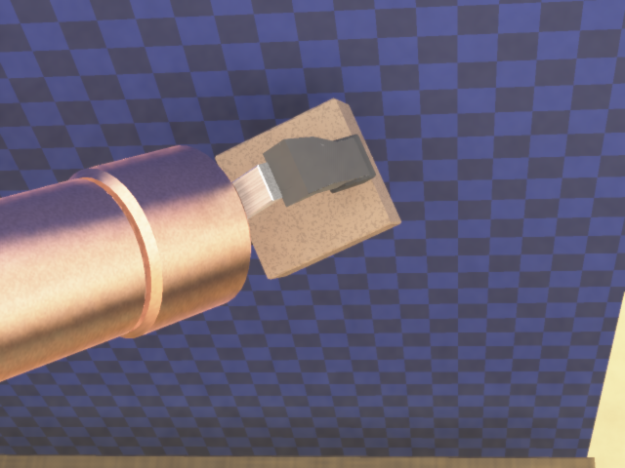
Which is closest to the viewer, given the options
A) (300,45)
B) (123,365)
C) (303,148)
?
(303,148)

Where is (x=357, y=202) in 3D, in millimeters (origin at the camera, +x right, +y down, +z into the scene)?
(21, -14, 514)

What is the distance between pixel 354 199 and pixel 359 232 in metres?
0.015

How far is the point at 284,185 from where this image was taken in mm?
454

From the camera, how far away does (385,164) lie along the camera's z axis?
597 millimetres

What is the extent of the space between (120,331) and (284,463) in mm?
369

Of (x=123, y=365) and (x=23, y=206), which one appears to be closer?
(x=23, y=206)

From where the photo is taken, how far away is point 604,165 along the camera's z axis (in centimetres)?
58.8

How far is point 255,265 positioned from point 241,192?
22.3 cm

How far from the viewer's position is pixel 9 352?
1.305 ft

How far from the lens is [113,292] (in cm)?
42.3

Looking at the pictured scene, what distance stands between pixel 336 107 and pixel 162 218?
0.117 metres

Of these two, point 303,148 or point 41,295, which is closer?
point 41,295

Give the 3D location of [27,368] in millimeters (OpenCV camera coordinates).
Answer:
(-104, 49, 415)

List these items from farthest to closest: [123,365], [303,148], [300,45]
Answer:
[123,365], [300,45], [303,148]

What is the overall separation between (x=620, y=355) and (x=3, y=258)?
47.09 inches

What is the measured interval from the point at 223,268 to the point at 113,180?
0.056 m

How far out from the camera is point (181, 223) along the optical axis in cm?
44.1

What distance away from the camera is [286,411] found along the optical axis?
85.0 cm

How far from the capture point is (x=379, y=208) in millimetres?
512

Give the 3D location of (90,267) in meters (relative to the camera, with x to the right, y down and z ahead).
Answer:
(-0.081, 0.012, 0.415)

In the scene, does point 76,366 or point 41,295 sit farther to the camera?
point 76,366

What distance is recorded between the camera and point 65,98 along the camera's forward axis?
56.7 centimetres
